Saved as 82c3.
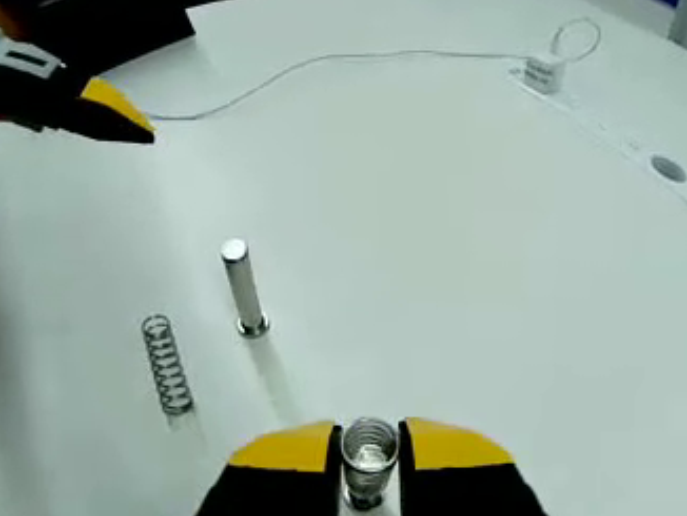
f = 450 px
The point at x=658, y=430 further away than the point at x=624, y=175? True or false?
false
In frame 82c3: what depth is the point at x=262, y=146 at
13.4 inches
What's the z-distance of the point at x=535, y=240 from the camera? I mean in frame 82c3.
10.6 inches
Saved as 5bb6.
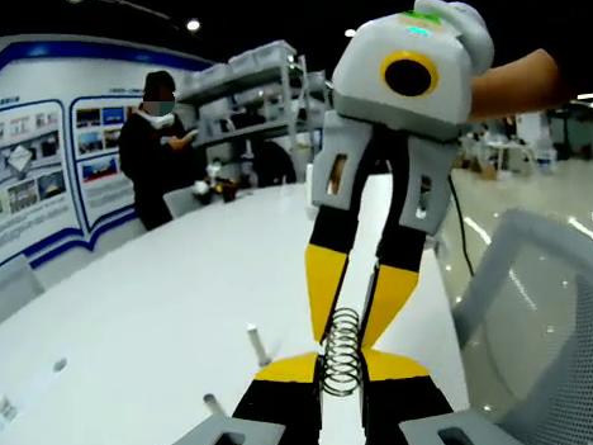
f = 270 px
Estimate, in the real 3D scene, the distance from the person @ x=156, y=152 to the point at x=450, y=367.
60.1 inches
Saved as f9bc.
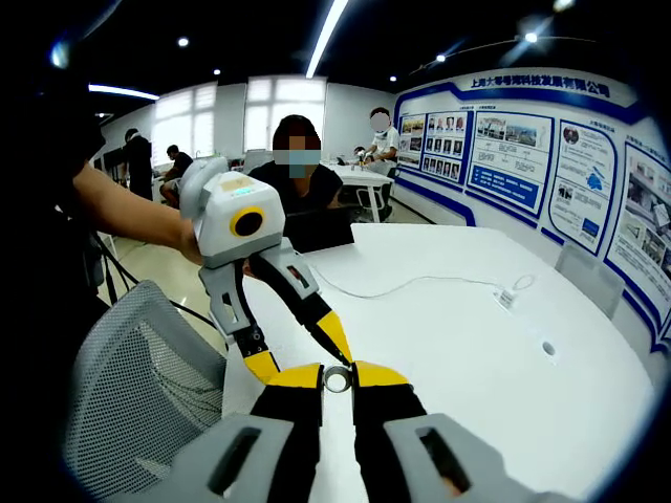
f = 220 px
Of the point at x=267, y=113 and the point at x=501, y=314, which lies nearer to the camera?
the point at x=501, y=314
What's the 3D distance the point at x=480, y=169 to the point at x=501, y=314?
99.9 inches
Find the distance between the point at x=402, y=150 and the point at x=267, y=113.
109.8 inches
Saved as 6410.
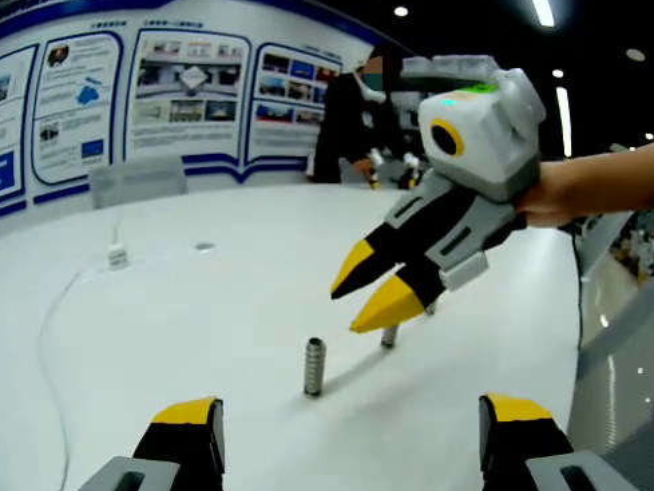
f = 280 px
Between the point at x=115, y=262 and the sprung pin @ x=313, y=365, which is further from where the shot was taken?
the point at x=115, y=262
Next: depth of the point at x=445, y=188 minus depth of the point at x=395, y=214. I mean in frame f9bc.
-35.0 inches
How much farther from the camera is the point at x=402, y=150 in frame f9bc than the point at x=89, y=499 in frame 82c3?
148.3 inches
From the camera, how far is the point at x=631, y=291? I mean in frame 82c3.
9.3 inches
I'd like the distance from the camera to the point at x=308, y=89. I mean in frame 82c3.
16.1 inches
